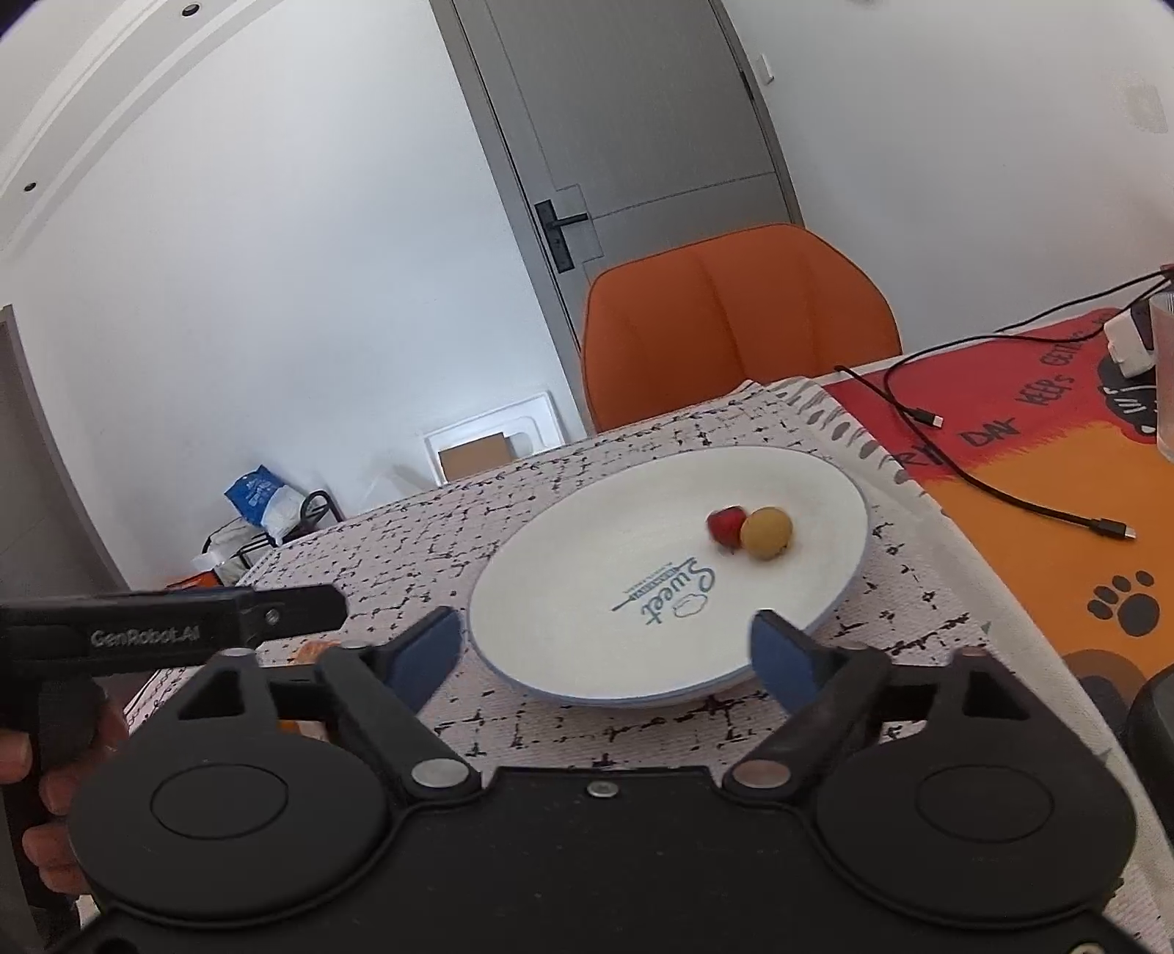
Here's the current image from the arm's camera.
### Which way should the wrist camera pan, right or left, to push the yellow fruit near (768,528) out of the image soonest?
left

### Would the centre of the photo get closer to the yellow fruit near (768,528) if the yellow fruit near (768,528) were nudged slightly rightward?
no

